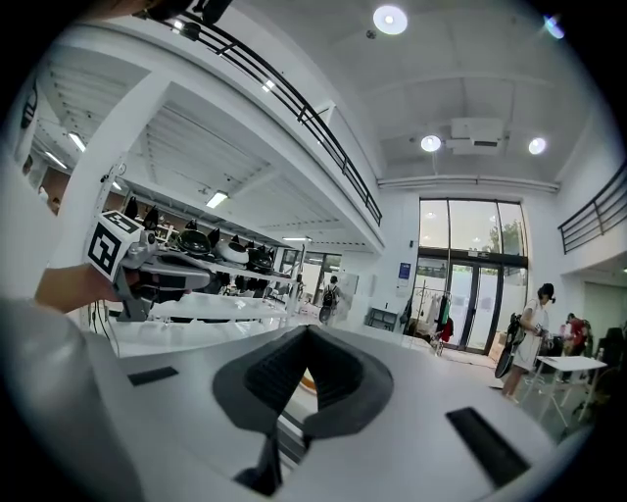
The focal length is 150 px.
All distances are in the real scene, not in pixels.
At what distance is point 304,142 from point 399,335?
263.6 centimetres

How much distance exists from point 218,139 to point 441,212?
551.9 cm

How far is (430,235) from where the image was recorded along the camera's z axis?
11.886ft

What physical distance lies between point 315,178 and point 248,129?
0.94m

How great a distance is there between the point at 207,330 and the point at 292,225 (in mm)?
3270

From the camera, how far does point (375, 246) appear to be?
11.961 feet

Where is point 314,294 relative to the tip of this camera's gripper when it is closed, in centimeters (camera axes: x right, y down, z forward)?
(11.6, 150.6, 528.1)

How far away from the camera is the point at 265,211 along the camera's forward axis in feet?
11.39

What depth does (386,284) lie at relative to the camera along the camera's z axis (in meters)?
3.90

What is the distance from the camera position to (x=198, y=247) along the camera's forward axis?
3.303 feet

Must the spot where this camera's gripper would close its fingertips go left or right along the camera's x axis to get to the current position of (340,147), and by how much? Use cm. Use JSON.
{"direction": "right", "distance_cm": 53.0}

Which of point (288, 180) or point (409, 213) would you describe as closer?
point (288, 180)

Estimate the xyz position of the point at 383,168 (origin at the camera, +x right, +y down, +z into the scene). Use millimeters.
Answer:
(2401, -2849, 4277)

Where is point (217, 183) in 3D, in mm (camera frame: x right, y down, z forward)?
(-1765, -1285, 2320)

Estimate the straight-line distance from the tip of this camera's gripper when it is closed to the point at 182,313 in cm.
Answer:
130.7

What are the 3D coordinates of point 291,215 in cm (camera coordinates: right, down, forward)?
(-49.5, -90.7, 346.6)

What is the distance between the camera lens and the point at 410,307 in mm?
3285

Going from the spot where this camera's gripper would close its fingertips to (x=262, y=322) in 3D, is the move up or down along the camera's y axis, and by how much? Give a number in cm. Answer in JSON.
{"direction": "down", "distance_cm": 103.8}

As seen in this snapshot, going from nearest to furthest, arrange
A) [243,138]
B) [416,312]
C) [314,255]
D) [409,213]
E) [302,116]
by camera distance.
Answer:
[243,138], [302,116], [416,312], [409,213], [314,255]

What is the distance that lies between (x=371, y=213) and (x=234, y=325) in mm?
4025

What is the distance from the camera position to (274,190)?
2.48 metres

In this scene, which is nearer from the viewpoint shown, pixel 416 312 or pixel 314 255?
pixel 416 312

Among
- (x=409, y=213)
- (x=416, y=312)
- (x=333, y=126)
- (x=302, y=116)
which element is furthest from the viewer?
(x=409, y=213)

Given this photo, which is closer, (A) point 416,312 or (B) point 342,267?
(A) point 416,312

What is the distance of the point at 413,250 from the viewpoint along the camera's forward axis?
145.57 inches

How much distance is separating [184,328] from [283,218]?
10.371ft

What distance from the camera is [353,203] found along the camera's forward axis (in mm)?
2430
